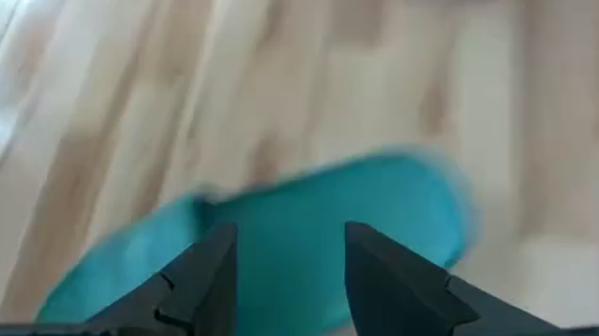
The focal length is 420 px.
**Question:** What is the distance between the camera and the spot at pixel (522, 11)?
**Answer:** Measured from the camera, the spot at pixel (522, 11) is 32.9cm away.

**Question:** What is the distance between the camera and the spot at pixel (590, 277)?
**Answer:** Measured from the camera, the spot at pixel (590, 277) is 26.1cm away.

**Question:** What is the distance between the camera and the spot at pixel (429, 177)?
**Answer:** Measured from the camera, the spot at pixel (429, 177) is 24.9cm away.

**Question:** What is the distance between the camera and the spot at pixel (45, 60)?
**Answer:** Measured from the camera, the spot at pixel (45, 60) is 33.5cm away.

